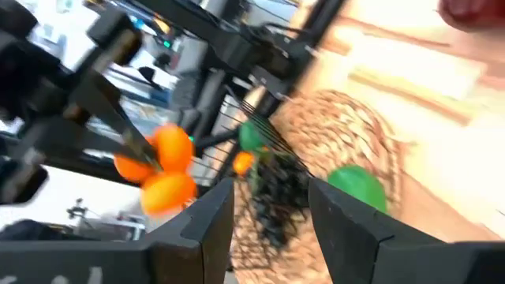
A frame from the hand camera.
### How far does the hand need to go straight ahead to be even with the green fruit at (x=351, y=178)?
14.7 cm

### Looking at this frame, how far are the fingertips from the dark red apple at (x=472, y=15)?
27.2 cm

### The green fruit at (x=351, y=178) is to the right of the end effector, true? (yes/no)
yes

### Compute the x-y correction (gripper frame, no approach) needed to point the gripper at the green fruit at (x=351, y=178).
right by 9.8 cm, then down by 7.5 cm

